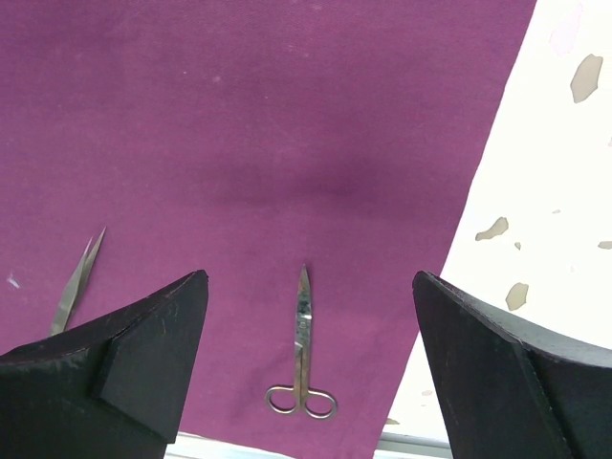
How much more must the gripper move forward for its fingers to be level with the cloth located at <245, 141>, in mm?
84 mm.
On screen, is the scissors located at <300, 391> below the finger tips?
Yes.
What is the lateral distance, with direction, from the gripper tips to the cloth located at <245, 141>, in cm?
Approximately 3.5 cm left.
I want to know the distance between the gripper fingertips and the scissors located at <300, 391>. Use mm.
About 157 mm straight-line.
